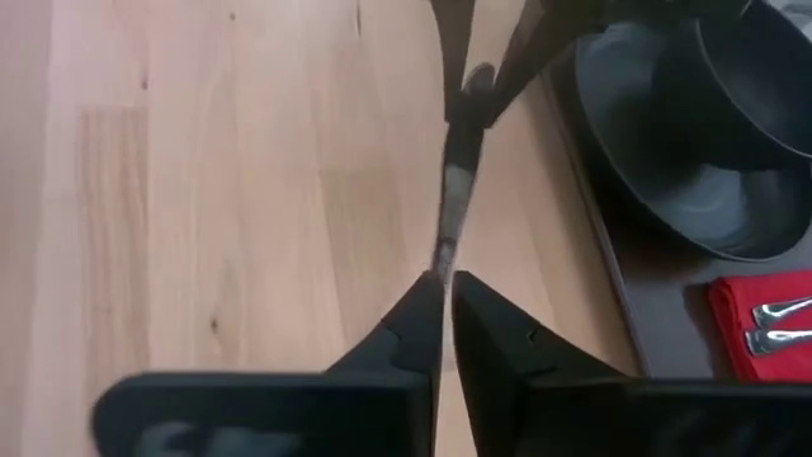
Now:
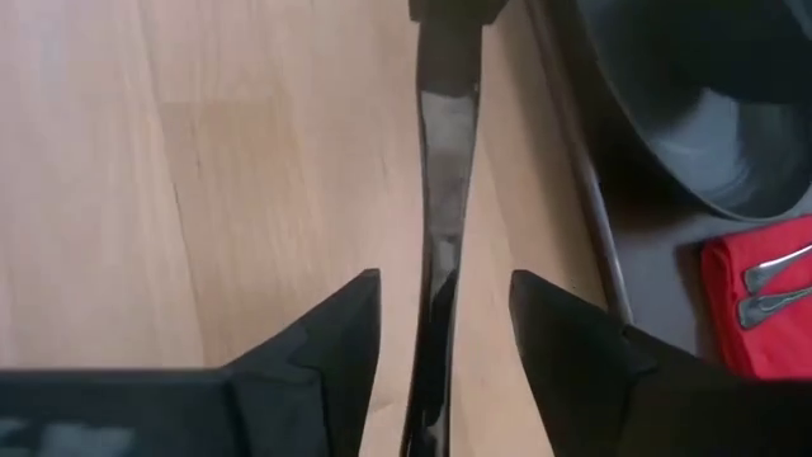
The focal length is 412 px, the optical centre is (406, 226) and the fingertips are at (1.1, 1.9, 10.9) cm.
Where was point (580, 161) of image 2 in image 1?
[592, 214]
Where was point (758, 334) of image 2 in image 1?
[769, 361]
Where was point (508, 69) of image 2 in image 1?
[534, 134]
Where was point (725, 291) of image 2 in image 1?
[731, 321]
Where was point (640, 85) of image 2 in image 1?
[642, 160]
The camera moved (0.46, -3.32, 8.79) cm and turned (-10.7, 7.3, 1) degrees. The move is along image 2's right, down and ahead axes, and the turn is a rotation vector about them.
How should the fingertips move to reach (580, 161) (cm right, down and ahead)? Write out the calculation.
In image 1: (592, 214)
Lens distortion: small
Corrected for the turn = (592, 214) rotated by (10.7, -7.3, -1) degrees = (534, 135)
Shift in x = 534 - 580 = -46 px
Pixels from centre = 534 - 406 = 128 px
Depth = (focal length * move right - pixels from centre * move ahead) / shift = (412 * 0.46 - 128 * 8.79) / (-46) = (189.52 - 1125.12) / (-46) = -935.6 / (-46) = 20.3 cm
Right of the camera = (x - centre x) * depth / focal length = (580 - 406) * 20.3 / 412 = 8.6 cm
Down from the camera = (y - centre y) * depth / focal length = (161 - 226) * 20.3 / 412 = -3.2 cm
From the fingertips = (right, down, depth) - fingertips = (8.6, -3.2, 20.3) - (1.1, 1.9, 10.9) = (7.5, -5.1, 9.4) cm
Between the fingers? no
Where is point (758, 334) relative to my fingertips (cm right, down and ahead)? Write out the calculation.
In image 1: (769, 361)
Lens distortion: small
Corrected for the turn = (769, 361) rotated by (10.7, -7.3, -1) degrees = (675, 266)
Shift in x = 675 - 758 = -83 px
Pixels from centre = 675 - 406 = 269 px
Depth = (focal length * move right - pixels from centre * move ahead) / shift = (412 * 0.46 - 269 * 8.79) / (-83) = (189.52 - 2364.51) / (-83) = -2174.99 / (-83) = 26.2 cm
Right of the camera: about 22.7 cm
Down from the camera: about 7.0 cm
From the fingertips = (right, down, depth) - fingertips = (22.7, 7.0, 26.2) - (1.1, 1.9, 10.9) = (21.6, 5.1, 15.3) cm
Between the fingers? no
